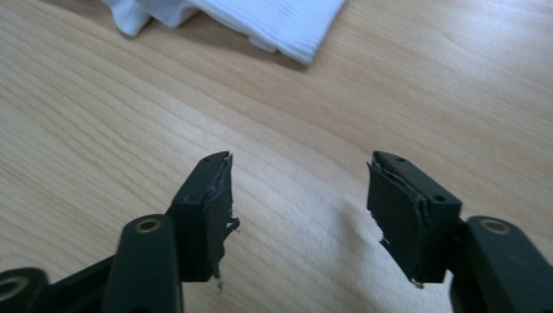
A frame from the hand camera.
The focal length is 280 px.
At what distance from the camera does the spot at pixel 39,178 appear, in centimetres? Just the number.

14.5

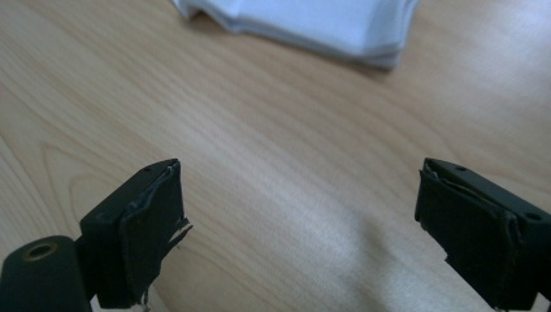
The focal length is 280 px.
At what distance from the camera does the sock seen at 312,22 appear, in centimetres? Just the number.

17.3

